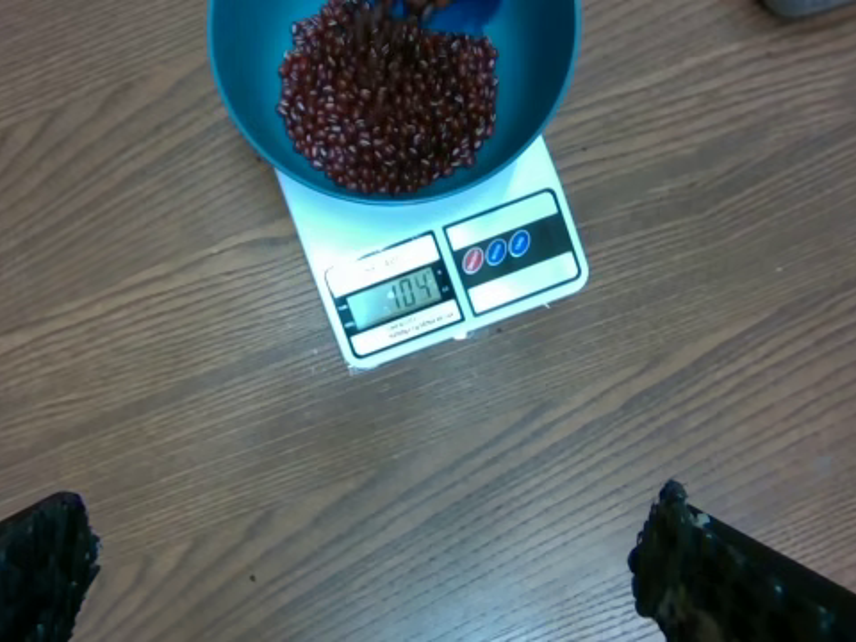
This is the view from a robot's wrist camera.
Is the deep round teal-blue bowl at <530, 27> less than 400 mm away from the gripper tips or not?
yes
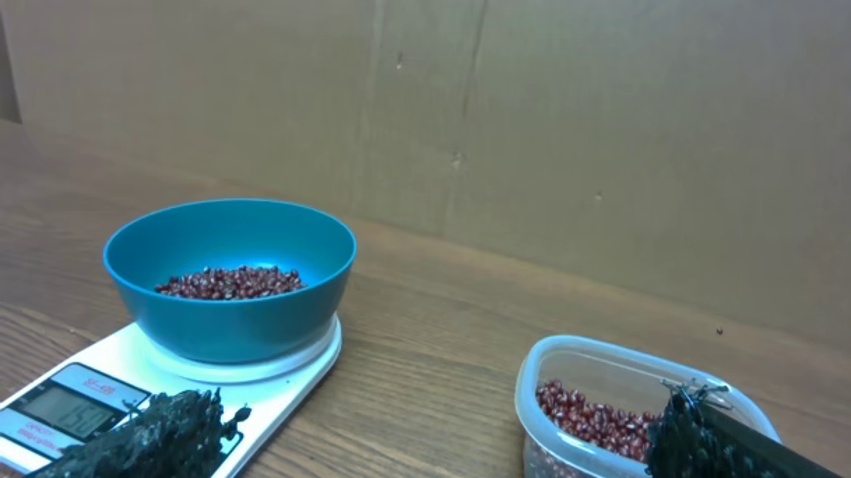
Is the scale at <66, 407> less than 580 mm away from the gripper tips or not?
yes
